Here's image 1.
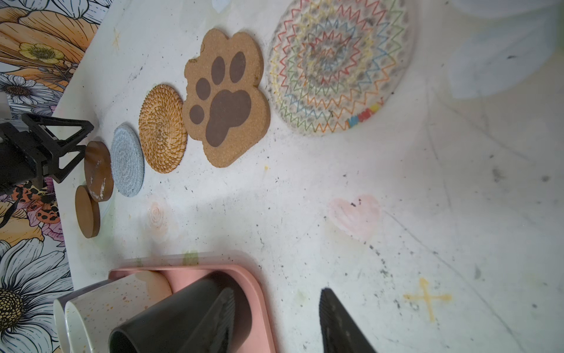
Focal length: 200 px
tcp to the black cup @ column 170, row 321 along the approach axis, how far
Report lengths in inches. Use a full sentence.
Depth-wise, along the approach, the black cup @ column 170, row 321 lies in front of the fingers by 1.5 inches.
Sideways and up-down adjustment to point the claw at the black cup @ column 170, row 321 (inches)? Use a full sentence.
In the plane at right angles to the fingers, the tool must move to align with the black cup @ column 170, row 321 by 3.3 inches to the left and 3.0 inches down.
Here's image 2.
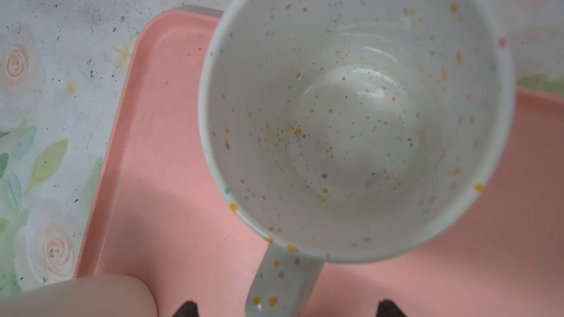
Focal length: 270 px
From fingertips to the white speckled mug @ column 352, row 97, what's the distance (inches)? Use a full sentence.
The Euclidean distance from the gripper fingertips to the white speckled mug @ column 352, row 97 is 4.3 inches.
